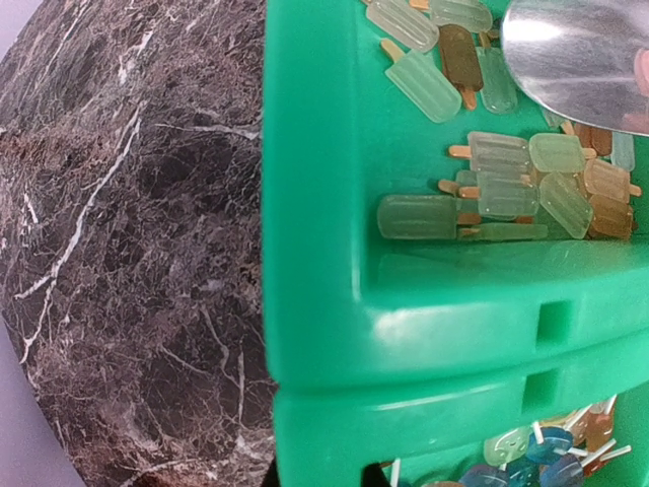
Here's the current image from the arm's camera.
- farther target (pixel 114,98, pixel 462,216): Pixel 114,98.
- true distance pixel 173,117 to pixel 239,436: 19.8 cm.
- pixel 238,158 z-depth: 18.1 cm.
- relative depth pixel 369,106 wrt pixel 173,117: -8.2 cm.
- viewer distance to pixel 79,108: 21.8 cm.
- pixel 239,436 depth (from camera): 18.5 cm.
